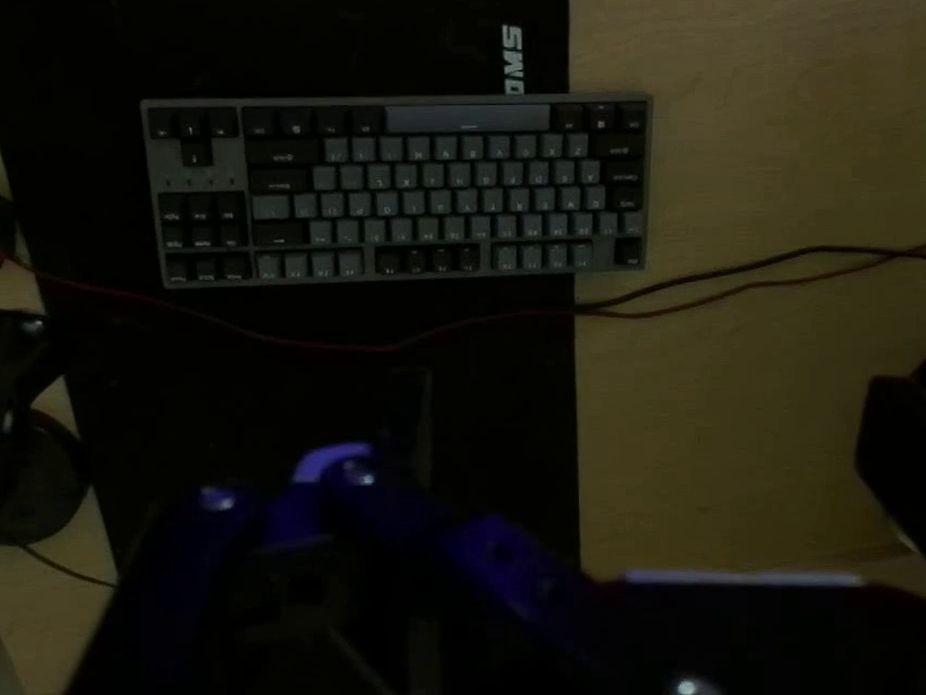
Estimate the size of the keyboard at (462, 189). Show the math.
Physical size ~ 35.8 cm
Endpoints: (151, 193), (646, 187)
Size in the image = sqrt((646 - 151)**2 + (193 - 187)**2) = 495 px
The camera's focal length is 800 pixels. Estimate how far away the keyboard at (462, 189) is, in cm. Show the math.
Depth = focal length * physical size / size in the image = 800 * 35.8 / 495 = 57.9 cm
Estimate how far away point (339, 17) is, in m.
0.55
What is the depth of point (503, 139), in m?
0.57
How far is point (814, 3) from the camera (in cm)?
58.4
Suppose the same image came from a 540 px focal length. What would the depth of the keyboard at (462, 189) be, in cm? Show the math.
Depth = focal length * physical size / size in the image = 540 * 35.8 / 495 = 39.1 cm
